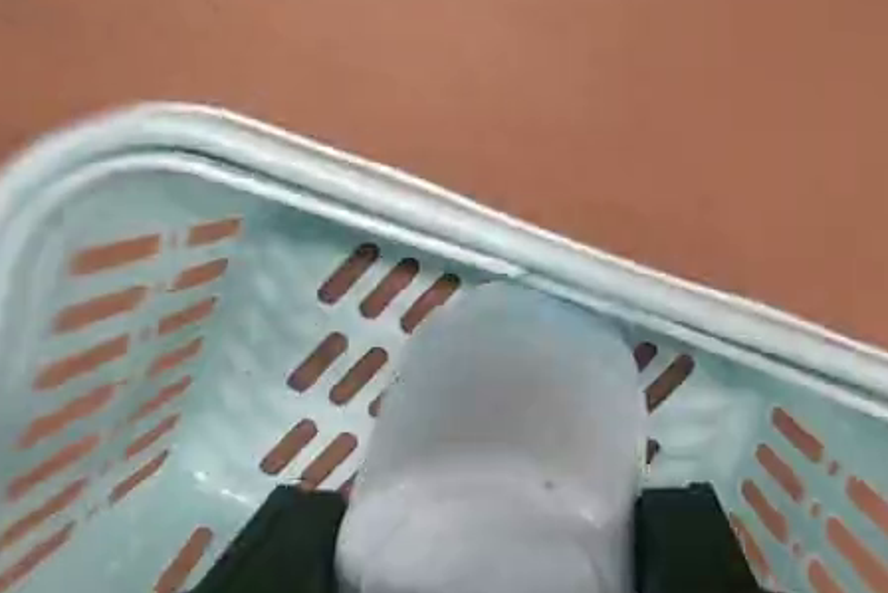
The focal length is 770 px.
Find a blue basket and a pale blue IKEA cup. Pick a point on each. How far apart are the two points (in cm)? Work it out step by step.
Blue basket: pixel (756, 320), depth ≈ 18.5 cm
Pale blue IKEA cup: pixel (486, 476), depth ≈ 11.7 cm
Difference in the image plane ≈ 6.3 cm
Depth difference = 18.5 - 11.7 = 6.8 cm
Total distance = sqrt(difference in the image plane^2 + depth difference^2) = sqrt(6.3^2 + 6.8^2) = 9.3 cm
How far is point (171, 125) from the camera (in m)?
0.166
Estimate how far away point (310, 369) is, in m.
0.334
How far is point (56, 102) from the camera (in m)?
0.310
